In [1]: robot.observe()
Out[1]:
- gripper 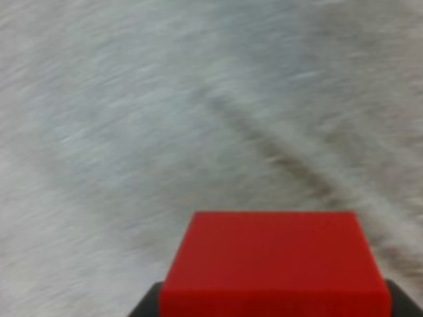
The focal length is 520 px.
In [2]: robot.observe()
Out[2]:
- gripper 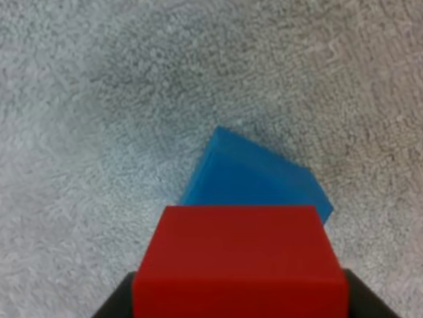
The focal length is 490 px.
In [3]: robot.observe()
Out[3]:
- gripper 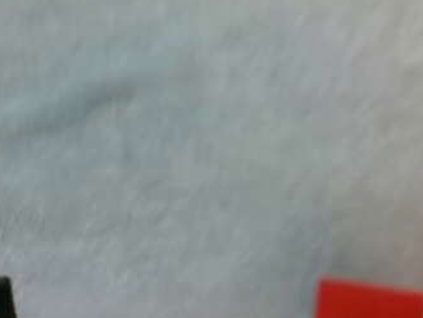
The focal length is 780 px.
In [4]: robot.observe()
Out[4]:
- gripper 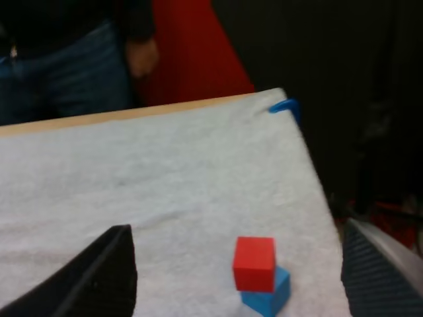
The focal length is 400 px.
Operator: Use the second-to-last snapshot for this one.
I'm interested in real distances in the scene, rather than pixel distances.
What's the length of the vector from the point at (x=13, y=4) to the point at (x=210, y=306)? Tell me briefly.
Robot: roughly 19.8 cm
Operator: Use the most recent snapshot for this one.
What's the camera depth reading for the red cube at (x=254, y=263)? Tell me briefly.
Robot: Close to 39.4 cm.
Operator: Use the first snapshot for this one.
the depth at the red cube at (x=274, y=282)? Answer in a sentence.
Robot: It's 9.2 cm away.
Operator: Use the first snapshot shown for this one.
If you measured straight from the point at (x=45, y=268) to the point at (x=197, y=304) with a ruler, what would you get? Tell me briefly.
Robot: approx 18.4 cm
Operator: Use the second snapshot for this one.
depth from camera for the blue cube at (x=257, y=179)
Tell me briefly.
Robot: Roughly 15.2 cm from the viewpoint.
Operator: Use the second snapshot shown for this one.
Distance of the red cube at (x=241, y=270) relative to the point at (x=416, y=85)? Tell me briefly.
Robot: Roughly 11.9 cm.
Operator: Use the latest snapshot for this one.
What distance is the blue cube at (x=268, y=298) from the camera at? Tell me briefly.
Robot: Approximately 40.6 cm.
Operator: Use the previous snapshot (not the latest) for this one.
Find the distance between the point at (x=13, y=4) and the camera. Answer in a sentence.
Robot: It's 42.8 cm away.
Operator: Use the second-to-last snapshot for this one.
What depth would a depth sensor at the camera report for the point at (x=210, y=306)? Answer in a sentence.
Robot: The point at (x=210, y=306) sits about 37.4 cm away.
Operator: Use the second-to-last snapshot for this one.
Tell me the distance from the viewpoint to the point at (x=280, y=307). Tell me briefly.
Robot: Roughly 37.2 cm from the viewpoint.
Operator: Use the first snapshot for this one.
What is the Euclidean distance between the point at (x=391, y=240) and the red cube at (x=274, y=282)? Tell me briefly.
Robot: Somewhere around 17.2 cm.
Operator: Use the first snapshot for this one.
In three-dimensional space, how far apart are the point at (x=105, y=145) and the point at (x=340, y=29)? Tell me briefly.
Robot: About 11.7 cm apart.
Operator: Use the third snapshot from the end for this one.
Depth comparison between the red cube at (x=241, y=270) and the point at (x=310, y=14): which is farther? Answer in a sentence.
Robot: The point at (x=310, y=14) is the farther one.
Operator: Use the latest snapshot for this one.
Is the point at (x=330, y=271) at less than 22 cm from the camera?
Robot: no
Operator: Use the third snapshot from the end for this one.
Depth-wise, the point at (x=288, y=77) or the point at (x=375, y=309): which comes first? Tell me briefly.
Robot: Looks like the point at (x=375, y=309).
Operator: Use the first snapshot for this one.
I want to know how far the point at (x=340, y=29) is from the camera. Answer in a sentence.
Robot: I'd say 23.1 cm.
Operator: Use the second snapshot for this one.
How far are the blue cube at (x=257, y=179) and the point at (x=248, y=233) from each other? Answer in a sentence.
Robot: My estimate is 4.8 cm.
